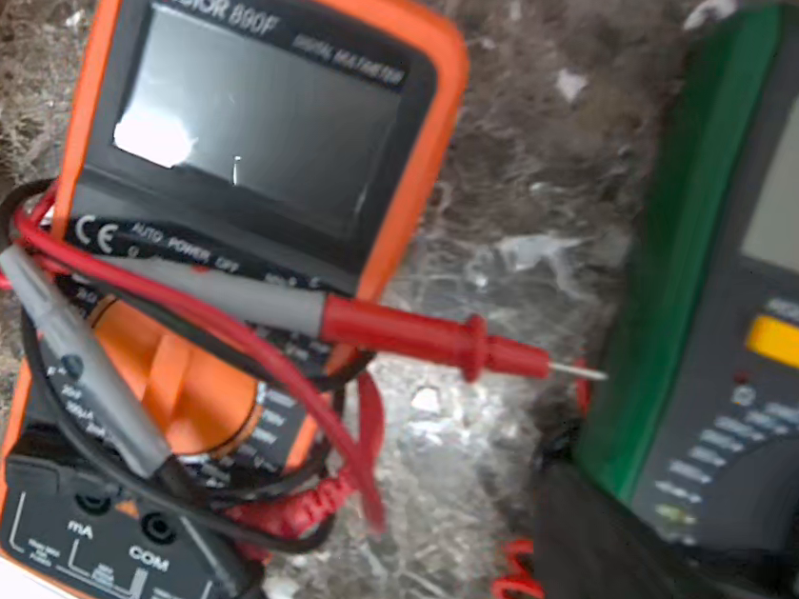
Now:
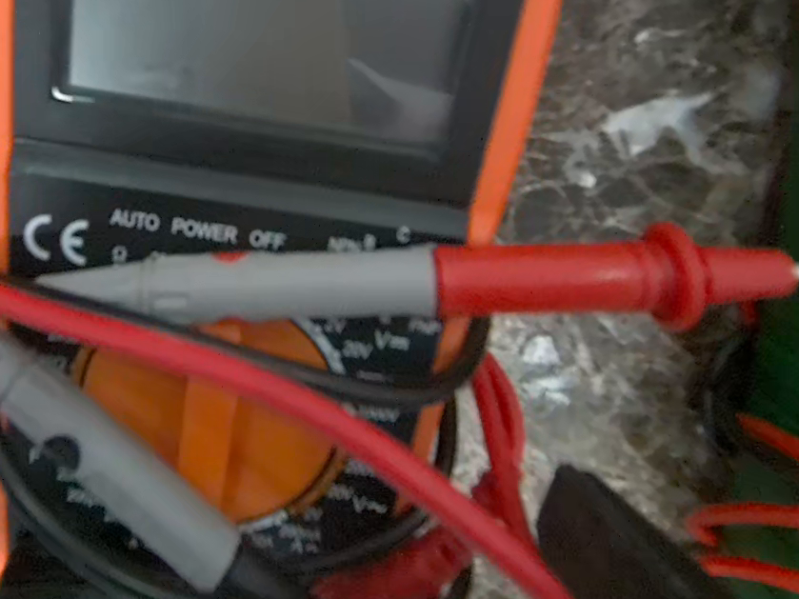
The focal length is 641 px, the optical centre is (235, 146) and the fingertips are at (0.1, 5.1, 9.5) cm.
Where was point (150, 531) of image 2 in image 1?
[116, 435]
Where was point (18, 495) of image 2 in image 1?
[41, 387]
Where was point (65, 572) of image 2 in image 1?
[60, 439]
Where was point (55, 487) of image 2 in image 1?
[60, 394]
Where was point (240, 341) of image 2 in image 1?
[203, 317]
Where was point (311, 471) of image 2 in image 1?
[230, 430]
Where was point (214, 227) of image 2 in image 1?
[196, 248]
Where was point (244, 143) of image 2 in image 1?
[225, 200]
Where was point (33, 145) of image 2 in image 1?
[94, 170]
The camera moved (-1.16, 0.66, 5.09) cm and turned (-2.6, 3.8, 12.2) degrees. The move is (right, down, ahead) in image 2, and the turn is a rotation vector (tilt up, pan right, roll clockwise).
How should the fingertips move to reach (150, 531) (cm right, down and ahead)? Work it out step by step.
Match in image 1: (116, 435)
Lens distortion: small
Without the rotation = (116, 435) rotated by (2.6, -3.8, -12.2) degrees = (135, 427)
Shift in y = 427 - 531 = -104 px
Pixels from centre = 427 - 146 = 281 px
Depth = (focal length * move down - pixels from centre * move ahead) / shift = (641 * 0.66 - 281 * 5.09) / (-104) = (423.06 - 1430.29) / (-104) = -1007.23 / (-104) = 9.7 cm
Right of the camera ~ -1.3 cm
Down from the camera ~ 5.4 cm
From the fingertips = (right, down, depth) - fingertips = (-1.3, 5.4, 9.7) - (0.1, 5.1, 9.5) = (-1.4, 0.3, 0.2) cm
Between the fingers? yes
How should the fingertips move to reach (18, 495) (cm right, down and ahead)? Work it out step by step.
Match in image 1: (41, 387)
Lens distortion: small
Without the rotation = (41, 387) rotated by (2.6, -3.8, -12.2) degrees = (51, 399)
Shift in y = 399 - 495 = -96 px
Pixels from centre = 399 - 146 = 253 px
Depth = (focal length * move down - pixels from centre * move ahead) / shift = (641 * 0.66 - 253 * 5.09) / (-96) = (423.06 - 1287.77) / (-96) = -864.71 / (-96) = 9.0 cm
Right of the camera ~ -3.1 cm
Down from the camera ~ 4.6 cm
From the fingertips = (right, down, depth) - fingertips = (-3.1, 4.6, 9.0) - (0.1, 5.1, 9.5) = (-3.2, -0.5, -0.5) cm
Between the fingers? maybe
